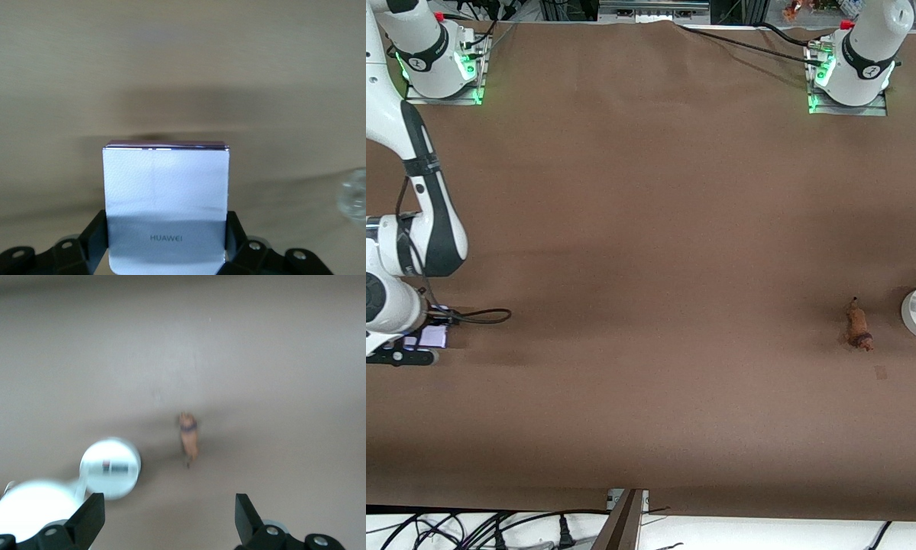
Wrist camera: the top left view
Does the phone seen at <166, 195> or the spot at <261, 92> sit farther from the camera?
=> spot at <261, 92>
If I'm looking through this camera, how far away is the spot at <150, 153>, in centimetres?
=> 13.0
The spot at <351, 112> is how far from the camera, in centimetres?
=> 21.3
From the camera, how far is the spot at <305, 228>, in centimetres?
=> 24.0
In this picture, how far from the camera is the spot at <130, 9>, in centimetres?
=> 16.1
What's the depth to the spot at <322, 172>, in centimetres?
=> 22.5
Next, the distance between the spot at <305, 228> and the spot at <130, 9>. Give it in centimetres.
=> 27.0
